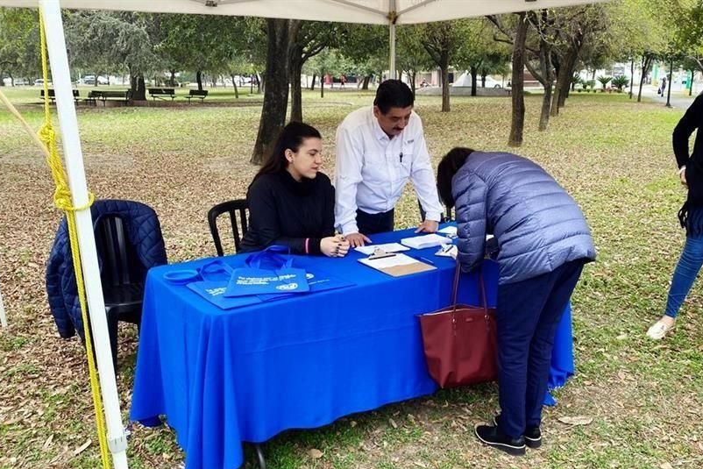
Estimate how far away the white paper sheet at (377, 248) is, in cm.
353.9
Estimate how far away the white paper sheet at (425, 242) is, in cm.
370.3
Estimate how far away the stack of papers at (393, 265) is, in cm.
320.5
